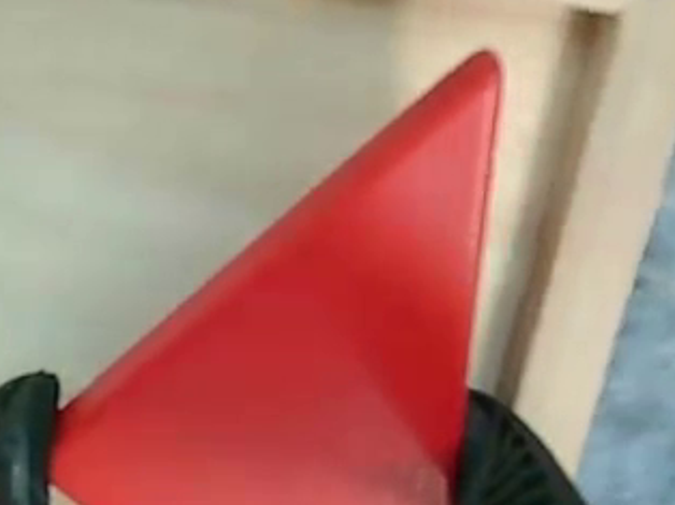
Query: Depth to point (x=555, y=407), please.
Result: About 122 mm.
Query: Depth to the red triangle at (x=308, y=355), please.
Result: About 105 mm.
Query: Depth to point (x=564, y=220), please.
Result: About 117 mm.
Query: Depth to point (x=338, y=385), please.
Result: About 107 mm.
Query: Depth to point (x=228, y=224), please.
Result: About 119 mm.
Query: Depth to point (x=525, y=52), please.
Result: About 114 mm.
